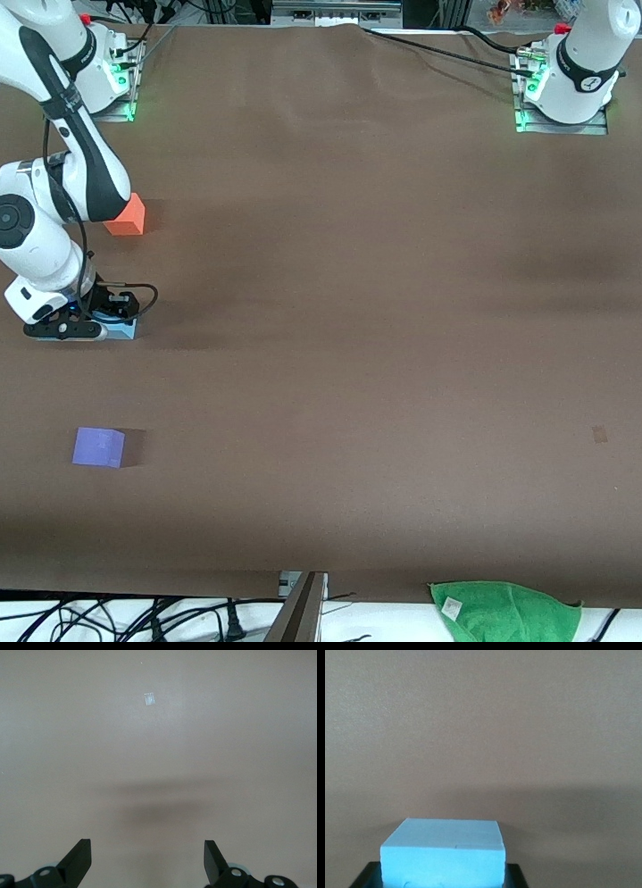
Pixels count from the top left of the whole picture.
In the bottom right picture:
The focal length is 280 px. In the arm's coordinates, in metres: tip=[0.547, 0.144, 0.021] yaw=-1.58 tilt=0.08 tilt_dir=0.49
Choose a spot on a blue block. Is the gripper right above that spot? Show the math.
Blue block: at (442, 869)
Going straight down, the gripper lands at: (445, 874)
Offset right in the picture ~ 0.002 m
Offset up in the picture ~ 0.015 m
Picture right, in the arm's axes = (cos(yaw), sin(yaw)) = (cos(-1.58), sin(-1.58)) = (-0.009, -1.000)
Picture up, in the arm's axes = (-sin(yaw), cos(yaw)) = (1.000, -0.009)
Move = offset right * picture right + offset up * picture up = 0.002 * (-0.009, -1.000) + 0.015 * (1.000, -0.009) = (0.015, -0.002) m
New position = tip + move = (0.547, 0.144) + (0.015, -0.002) = (0.562, 0.142) m
Length of the move = sqrt(0.015**2 + (-0.002)**2) = 0.015 m
Lined up (within 0.02 m)? 0.015 < 0.02, so yes
